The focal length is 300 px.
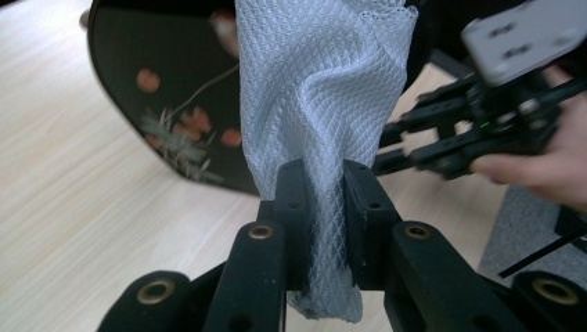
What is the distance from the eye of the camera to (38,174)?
0.277 meters

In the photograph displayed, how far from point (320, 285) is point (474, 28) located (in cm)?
19.6

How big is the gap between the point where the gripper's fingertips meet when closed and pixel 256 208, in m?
0.190

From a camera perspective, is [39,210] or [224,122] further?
[39,210]

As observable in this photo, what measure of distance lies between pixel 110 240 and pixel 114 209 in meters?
0.028

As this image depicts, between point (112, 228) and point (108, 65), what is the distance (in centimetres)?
15.2

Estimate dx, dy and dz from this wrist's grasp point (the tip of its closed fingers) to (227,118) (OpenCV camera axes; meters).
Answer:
(-0.057, -0.042, 0.101)

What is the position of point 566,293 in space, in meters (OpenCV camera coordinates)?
(0.050, 0.023, 0.054)

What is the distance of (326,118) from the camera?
0.093 metres

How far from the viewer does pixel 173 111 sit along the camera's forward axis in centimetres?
21.2

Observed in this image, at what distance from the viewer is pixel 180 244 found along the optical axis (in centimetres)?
27.0

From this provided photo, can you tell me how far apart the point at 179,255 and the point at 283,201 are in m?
0.224

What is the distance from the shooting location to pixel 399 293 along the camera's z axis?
0.220 feet

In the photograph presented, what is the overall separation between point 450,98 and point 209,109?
0.627ft

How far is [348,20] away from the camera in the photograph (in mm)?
92

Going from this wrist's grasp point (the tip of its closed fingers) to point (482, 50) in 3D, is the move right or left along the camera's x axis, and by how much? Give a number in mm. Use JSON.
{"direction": "right", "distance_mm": 105}

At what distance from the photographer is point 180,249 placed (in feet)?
0.878

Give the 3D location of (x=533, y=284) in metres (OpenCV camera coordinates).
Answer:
(0.045, 0.022, 0.056)

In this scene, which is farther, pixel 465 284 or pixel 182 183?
pixel 182 183

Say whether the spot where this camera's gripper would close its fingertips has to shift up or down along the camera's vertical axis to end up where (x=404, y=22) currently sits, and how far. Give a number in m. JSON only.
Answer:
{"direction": "up", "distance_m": 0.054}

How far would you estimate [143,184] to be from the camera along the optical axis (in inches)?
11.34

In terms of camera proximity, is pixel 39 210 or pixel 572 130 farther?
pixel 39 210

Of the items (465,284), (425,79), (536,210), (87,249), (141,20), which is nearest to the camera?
(465,284)

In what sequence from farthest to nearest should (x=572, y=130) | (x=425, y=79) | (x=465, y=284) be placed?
(x=425, y=79) > (x=572, y=130) > (x=465, y=284)

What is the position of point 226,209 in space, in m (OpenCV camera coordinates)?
(-0.065, 0.042, 0.290)

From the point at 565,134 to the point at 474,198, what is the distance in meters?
0.143

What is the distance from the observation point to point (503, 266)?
3.295ft
